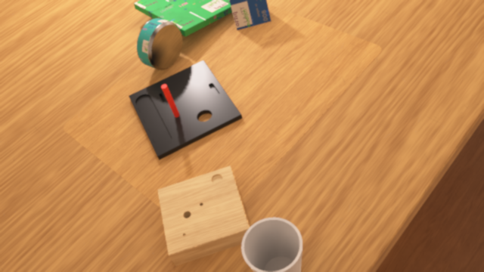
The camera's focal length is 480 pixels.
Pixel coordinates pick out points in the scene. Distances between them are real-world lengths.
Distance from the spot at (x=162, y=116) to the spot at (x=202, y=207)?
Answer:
20.8 cm
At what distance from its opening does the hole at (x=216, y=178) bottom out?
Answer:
0.3 cm
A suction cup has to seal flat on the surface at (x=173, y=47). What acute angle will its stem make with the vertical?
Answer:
90 deg
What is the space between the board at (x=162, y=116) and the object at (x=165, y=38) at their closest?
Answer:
2.0 cm
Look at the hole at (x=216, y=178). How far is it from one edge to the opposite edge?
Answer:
1.6 cm
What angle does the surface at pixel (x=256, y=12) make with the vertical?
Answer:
21 deg
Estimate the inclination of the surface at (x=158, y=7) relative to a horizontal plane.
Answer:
11 deg
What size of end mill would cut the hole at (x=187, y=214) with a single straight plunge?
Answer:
1.0 cm
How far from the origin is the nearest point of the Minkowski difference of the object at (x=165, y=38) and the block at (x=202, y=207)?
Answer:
25.5 cm
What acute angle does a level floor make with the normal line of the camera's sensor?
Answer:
49 deg
